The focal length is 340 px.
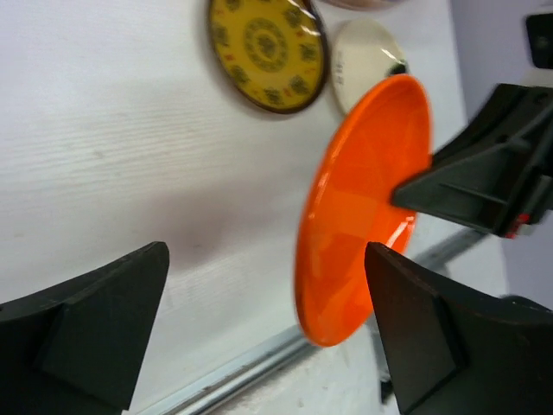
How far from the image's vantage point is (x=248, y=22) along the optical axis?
13.15 inches

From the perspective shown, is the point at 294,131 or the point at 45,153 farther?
the point at 294,131

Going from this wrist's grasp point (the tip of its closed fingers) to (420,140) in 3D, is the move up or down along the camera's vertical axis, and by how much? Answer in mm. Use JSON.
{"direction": "up", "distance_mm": 63}

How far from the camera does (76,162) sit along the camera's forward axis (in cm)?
24.7

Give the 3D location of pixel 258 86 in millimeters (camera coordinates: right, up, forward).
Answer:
(-20, 126, 339)

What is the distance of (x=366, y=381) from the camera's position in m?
0.421

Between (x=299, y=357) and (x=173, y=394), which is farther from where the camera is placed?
(x=299, y=357)

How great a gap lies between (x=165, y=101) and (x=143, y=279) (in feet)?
0.678

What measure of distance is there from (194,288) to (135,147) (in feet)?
0.426

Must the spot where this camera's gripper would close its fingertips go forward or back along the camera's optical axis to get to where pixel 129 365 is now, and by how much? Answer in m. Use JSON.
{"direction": "back", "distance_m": 0.037}

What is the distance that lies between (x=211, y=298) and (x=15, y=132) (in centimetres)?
19.5

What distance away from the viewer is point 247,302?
0.330 metres

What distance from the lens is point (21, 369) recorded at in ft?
0.218

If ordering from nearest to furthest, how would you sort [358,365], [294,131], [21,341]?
[21,341], [294,131], [358,365]

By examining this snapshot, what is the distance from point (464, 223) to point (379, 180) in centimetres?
8.1

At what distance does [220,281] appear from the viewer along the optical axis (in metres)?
0.314

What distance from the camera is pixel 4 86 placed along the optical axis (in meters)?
0.224

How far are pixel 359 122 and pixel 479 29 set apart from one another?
589 mm

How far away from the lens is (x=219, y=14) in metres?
0.313

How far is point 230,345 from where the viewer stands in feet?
1.045

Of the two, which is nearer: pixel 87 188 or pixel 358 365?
pixel 87 188

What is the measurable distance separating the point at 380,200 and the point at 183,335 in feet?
0.660

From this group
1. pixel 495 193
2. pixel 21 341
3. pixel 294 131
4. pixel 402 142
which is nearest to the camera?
pixel 21 341

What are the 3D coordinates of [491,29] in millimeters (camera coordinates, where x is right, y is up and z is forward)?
(361, 310, 567)

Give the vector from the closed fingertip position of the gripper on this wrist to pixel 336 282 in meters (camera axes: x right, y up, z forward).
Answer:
(0.039, -0.024, 0.043)

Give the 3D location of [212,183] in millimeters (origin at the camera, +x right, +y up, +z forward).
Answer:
(-61, 26, 312)

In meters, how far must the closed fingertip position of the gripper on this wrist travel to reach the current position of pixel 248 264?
0.187
